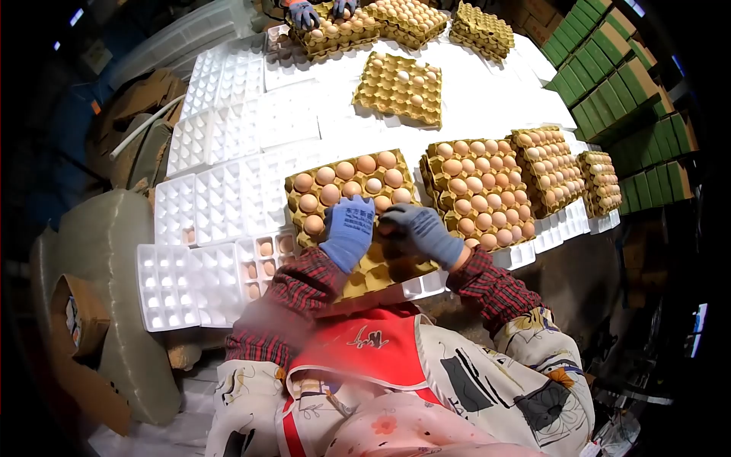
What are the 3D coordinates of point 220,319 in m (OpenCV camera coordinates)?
(-0.410, 0.268, 0.557)

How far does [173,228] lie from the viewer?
59.0 centimetres

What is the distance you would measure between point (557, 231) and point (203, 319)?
4.096 feet

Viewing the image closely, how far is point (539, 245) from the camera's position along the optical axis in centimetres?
63.6

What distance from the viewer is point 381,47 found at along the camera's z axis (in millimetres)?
726

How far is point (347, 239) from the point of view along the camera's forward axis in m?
0.371

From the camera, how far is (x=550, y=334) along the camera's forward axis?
0.704ft

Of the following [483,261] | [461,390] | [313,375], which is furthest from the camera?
[483,261]

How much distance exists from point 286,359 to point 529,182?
780 mm

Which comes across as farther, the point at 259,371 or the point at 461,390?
the point at 259,371

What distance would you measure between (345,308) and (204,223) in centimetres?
49.3

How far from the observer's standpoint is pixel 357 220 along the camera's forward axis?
383mm

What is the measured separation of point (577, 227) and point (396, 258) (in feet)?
2.817

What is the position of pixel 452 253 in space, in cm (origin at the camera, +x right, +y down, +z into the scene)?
(15.7, 4.3, 37.5)

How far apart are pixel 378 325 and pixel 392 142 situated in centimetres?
52.4

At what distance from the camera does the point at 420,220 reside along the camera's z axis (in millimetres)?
393

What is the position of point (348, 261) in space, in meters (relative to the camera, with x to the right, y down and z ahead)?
(-0.020, 0.052, 0.364)

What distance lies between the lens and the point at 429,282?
2.168 feet

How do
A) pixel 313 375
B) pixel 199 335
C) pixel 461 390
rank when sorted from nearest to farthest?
pixel 461 390 < pixel 313 375 < pixel 199 335

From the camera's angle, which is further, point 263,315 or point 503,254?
point 503,254

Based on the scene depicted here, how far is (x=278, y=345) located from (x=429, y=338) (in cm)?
21.7

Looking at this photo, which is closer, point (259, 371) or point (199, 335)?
point (259, 371)

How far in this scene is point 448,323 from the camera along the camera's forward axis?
4.645ft
